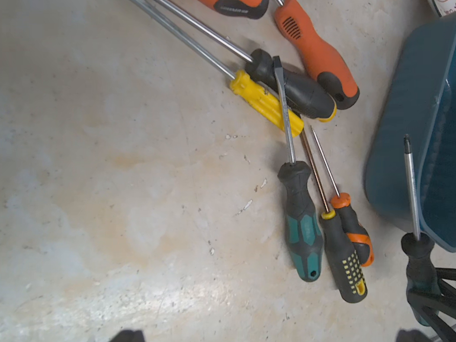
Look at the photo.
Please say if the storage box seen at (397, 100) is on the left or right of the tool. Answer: right
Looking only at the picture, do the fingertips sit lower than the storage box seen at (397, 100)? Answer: yes
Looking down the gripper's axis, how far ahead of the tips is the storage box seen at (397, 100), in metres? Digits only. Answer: 0.238
